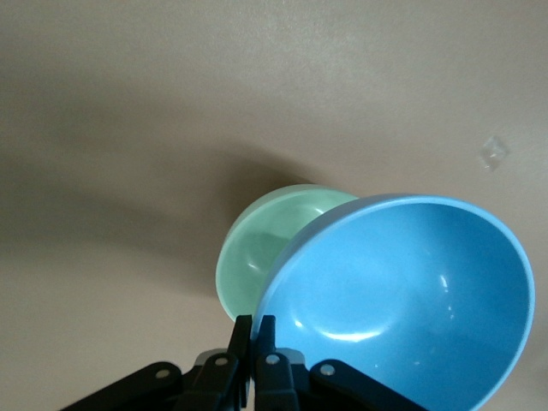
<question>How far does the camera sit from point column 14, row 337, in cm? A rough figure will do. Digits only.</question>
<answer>28</answer>
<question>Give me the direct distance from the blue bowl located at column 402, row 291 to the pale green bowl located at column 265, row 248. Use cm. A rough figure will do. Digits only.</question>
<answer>11</answer>
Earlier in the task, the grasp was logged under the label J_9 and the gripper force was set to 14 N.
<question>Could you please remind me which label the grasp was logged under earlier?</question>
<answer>The grasp was logged under the label J_9.</answer>
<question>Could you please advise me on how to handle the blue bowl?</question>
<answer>Hold it gently but firmly by the rim, and avoid knocking it against the bowl beside it.</answer>
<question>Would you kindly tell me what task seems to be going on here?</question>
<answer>The gripper seems to be moving or stacking the bowls.</answer>
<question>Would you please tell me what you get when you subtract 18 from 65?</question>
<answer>Subtracting 18 from 65 gives 47.</answer>
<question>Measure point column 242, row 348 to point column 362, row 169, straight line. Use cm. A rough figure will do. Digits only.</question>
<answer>19</answer>
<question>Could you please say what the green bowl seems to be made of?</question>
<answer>It seems to be made of a smooth, glossy material, possibly plastic.</answer>
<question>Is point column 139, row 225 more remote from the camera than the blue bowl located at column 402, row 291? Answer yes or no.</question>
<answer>Yes.</answer>
